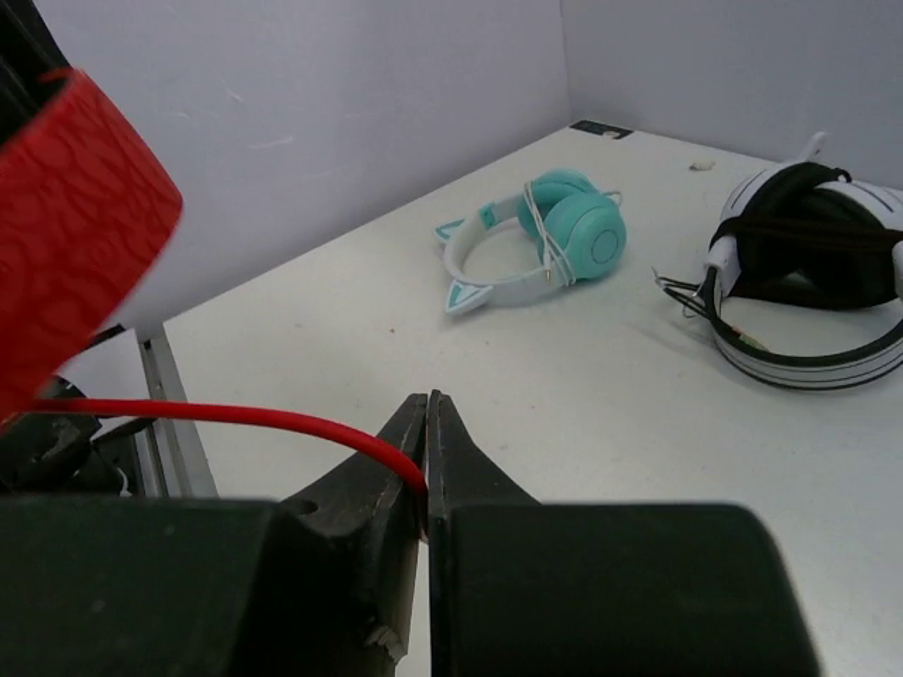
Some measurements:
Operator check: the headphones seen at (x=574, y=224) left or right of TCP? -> right
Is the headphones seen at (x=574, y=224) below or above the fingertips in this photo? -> above
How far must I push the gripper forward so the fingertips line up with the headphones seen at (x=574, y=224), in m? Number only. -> 0.326
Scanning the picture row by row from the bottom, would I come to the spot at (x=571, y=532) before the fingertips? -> yes
